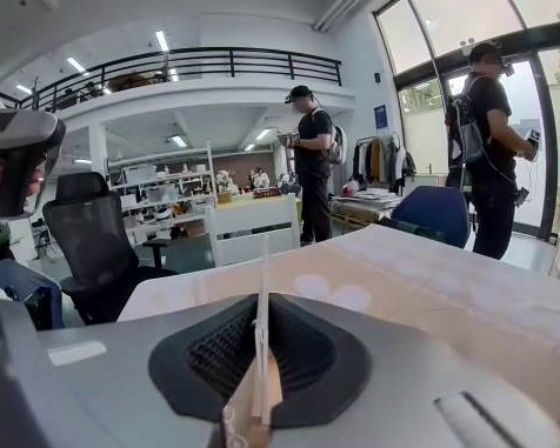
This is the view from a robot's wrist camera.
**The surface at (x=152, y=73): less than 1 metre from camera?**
no

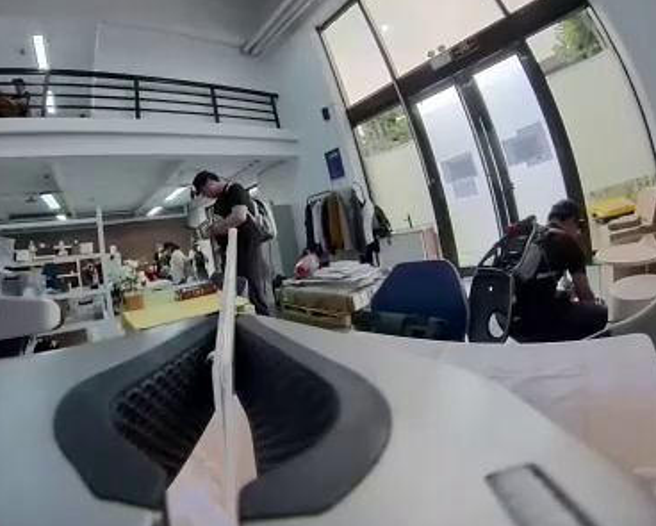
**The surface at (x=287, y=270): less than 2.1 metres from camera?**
no

